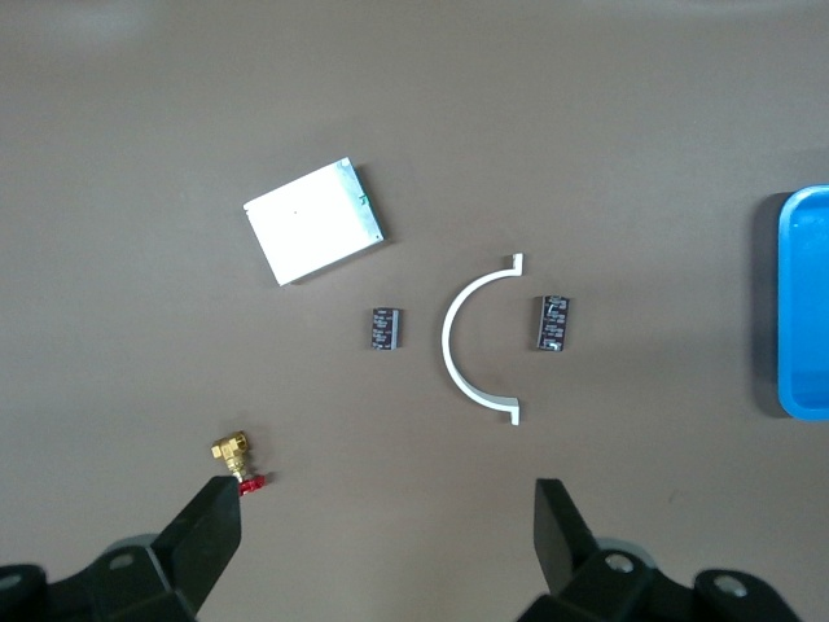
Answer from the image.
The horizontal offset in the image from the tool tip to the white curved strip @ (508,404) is 11.5 centimetres to the right.
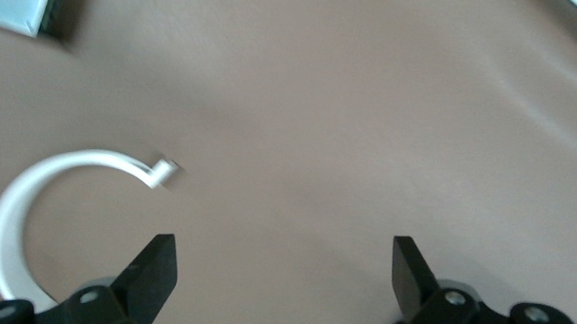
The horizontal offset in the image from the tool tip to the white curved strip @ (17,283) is 25.1 centimetres to the left.
